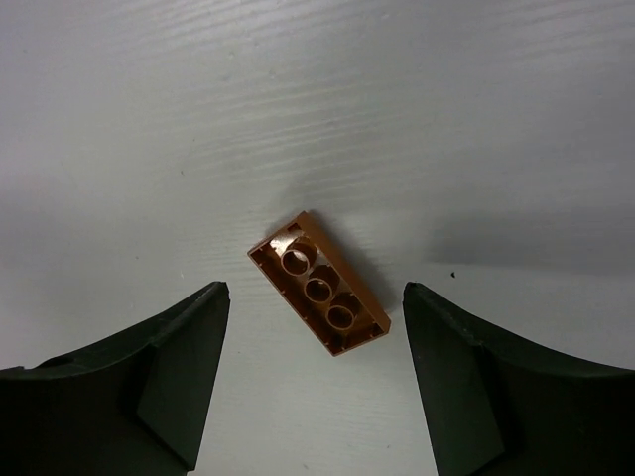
Of the surface at column 348, row 395 and the surface at column 470, row 438, the one nearer the lens is the surface at column 470, row 438.
From where the picture was taken, the surface at column 596, row 202 is about 12.9 centimeters away.
Given the surface at column 569, row 402 and the surface at column 289, row 107, the farther one from the lens is the surface at column 289, row 107.
Taking depth into account, the surface at column 596, row 202 and the surface at column 390, row 92 are 7.8 centimeters apart.
By my estimate, the surface at column 572, row 265 is 14.0 centimeters from the camera.
From the viewpoint of this photo, the surface at column 390, row 92 is 13.4 centimeters away.
